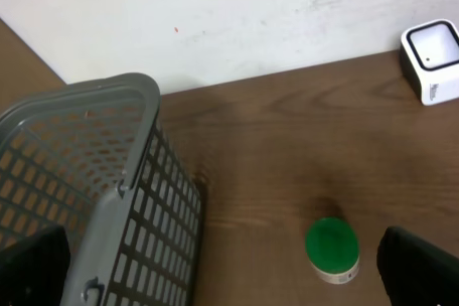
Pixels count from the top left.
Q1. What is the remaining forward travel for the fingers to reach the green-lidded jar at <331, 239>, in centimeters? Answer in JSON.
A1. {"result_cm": 24.1}

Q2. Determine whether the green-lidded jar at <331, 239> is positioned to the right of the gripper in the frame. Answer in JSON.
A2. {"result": true}

